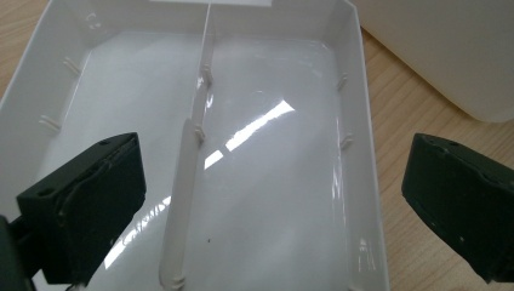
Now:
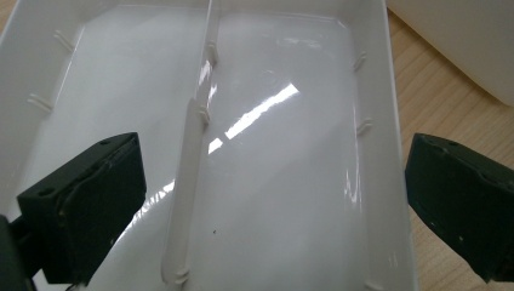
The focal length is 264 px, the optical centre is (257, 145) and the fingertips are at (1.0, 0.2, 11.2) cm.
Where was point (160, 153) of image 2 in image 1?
[159, 169]
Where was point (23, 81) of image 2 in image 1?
[35, 104]
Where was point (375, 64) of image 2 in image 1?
[354, 83]
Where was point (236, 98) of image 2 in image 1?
[230, 117]
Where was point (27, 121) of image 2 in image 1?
[37, 141]
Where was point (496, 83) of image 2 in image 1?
[466, 100]
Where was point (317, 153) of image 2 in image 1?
[303, 166]
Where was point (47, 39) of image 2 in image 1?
[57, 65]
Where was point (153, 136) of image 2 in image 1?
[152, 153]
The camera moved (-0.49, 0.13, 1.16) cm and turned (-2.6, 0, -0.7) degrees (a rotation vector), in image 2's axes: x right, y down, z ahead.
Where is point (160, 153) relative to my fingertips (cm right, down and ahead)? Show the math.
In image 1: (159, 169)
Lens distortion: small
With the camera's turn undone = (159, 169) rotated by (2.6, 0, 0.7) degrees = (159, 156)
Parallax in y = 156 - 153 = 3 px, too small to triangulate
Depth by eye ≈ 13.3 cm
Right of the camera = (x - centre x) · depth / focal length = (160 - 257) · 13.3 / 264 = -4.9 cm
Down from the camera = (y - centre y) · depth / focal length = (153 - 145) · 13.3 / 264 = 0.4 cm
From the fingertips = (right, down, depth) - fingertips = (-4.9, 0.4, 13.3) - (1.0, 0.2, 11.2) = (-5.9, 0.2, 2.1) cm
Between the fingers? no
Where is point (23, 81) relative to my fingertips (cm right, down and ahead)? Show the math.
In image 1: (35, 104)
Lens distortion: small
With the camera's turn undone = (35, 104) rotated by (2.6, 0, 0.7) degrees = (34, 89)
Parallax in x = 34 - 23 = 11 px
Pixels from centre = 34 - 257 = -223 px
Depth = (focal length · move right - pixels from centre · move ahead) / parallax = (264 · (-0.49) - (-223) · 1.16) / 11 = (-129.36 - (-258.68)) / 11 = 129.32 / 11 = 11.8 cm
Right of the camera = (x - centre x) · depth / focal length = (23 - 257) · 11.8 / 264 = -10.5 cm
Down from the camera = (y - centre y) · depth / focal length = (81 - 145) · 11.8 / 264 = -2.9 cm
From the fingertips = (right, down, depth) - fingertips = (-10.5, -2.9, 11.8) - (1.0, 0.2, 11.2) = (-11.5, -3.1, 0.6) cm
Between the fingers? no
